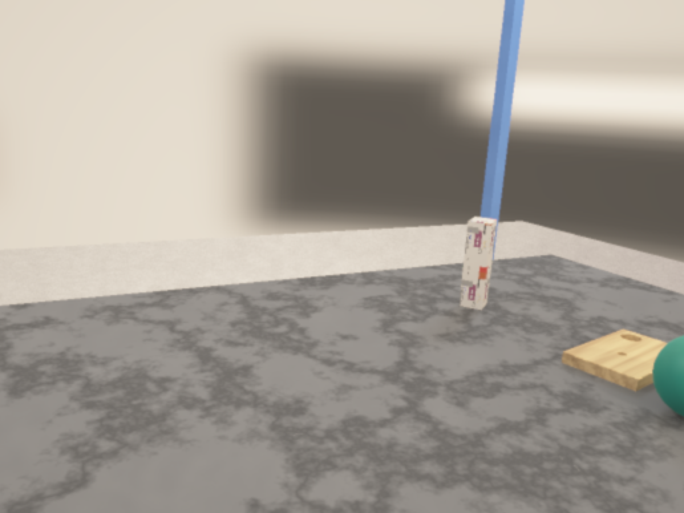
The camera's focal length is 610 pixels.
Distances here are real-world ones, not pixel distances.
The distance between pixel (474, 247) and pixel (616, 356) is 168 millimetres.
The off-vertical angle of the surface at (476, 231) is 0 degrees.
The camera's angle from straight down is 76 degrees.
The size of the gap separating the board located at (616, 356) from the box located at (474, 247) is 117 millimetres.
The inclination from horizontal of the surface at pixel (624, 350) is 1 degree.
